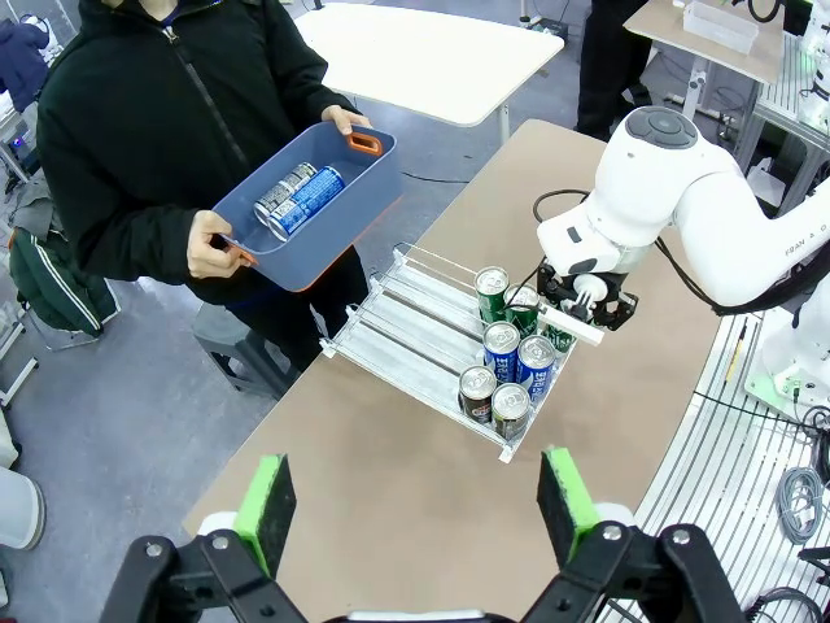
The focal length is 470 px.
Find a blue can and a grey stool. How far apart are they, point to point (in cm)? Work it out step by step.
Blue can: at (327, 184), depth: about 69.7 cm
Grey stool: at (223, 336), depth: about 147.2 cm
Offset across the image: about 58.1 cm
Depth offset = 147.2 - 69.7 = 77.5 cm
Straight-line distance = sqrt(offset across the image^2 + depth offset^2) = sqrt(58.1^2 + 77.5^2) = 96.9 cm
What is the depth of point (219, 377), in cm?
189.0
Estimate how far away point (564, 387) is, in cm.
73.2
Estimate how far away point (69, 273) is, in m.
1.730
